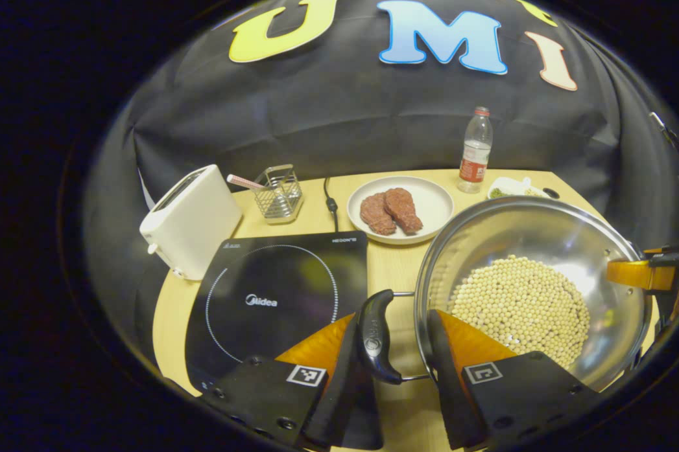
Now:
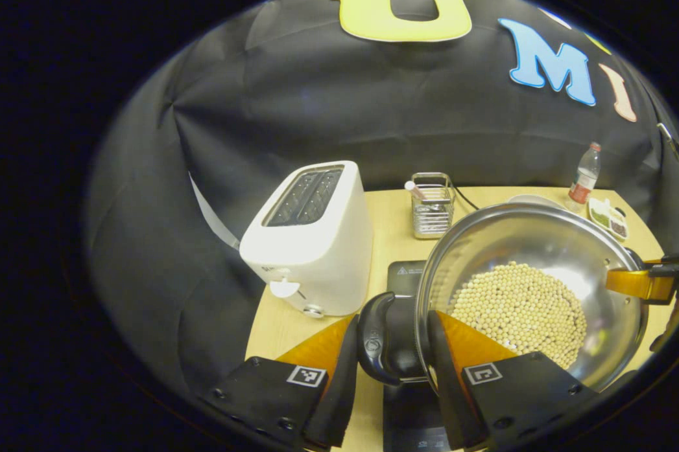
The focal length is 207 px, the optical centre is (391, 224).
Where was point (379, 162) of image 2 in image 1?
[257, 161]
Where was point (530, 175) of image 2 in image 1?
[417, 159]
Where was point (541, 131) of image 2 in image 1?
[422, 109]
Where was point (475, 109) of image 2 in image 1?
[334, 99]
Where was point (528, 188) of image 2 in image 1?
[415, 172]
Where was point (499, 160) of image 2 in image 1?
[372, 146]
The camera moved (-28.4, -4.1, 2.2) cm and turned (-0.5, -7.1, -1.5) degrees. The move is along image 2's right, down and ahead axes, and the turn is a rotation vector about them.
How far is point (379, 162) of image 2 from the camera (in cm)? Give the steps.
Match in image 1: (257, 161)
Lens distortion: too large to triangulate
Depth ≈ 51.3 cm
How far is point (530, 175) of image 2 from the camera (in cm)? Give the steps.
Match in image 1: (417, 159)
Lens distortion: too large to triangulate
Depth ≈ 52.8 cm
